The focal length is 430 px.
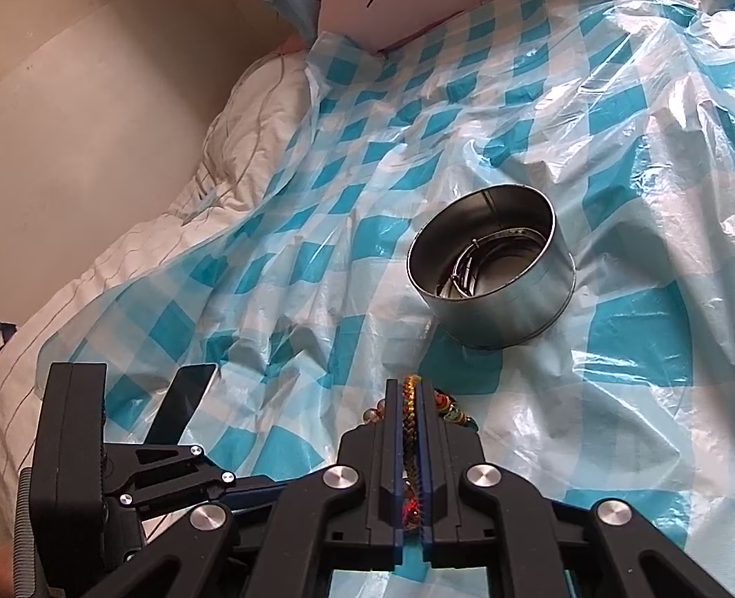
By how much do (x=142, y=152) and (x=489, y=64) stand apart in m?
0.785

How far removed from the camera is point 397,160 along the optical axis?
0.503 m

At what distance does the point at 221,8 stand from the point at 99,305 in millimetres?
1146

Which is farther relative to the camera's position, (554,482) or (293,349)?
(293,349)

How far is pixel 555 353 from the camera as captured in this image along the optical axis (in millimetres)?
211

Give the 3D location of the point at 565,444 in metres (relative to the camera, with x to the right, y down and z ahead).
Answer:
(0.091, 0.069, 0.175)

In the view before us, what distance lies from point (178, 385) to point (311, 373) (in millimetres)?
221

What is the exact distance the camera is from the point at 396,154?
1.707ft

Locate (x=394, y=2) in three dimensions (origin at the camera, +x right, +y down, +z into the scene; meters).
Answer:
(0.044, -0.602, 0.714)

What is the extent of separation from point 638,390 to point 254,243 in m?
0.533

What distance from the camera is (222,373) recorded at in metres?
0.435

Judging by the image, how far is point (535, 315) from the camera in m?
0.228

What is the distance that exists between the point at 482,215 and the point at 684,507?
22.7 centimetres

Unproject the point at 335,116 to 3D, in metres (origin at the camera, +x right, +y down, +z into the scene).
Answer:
(-0.066, -0.347, 0.758)

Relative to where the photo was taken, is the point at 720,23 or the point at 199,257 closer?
the point at 720,23

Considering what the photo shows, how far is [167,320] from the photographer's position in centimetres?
47.8

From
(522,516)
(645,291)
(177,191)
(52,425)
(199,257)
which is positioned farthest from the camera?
(177,191)

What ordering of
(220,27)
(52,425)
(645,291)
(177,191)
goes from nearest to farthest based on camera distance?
(52,425), (645,291), (177,191), (220,27)

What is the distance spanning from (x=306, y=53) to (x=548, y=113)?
0.726 metres

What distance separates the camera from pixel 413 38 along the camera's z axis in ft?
2.594

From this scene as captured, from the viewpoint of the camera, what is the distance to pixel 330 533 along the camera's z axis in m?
0.071

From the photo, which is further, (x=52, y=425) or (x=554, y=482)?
(x=554, y=482)

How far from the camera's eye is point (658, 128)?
0.210m
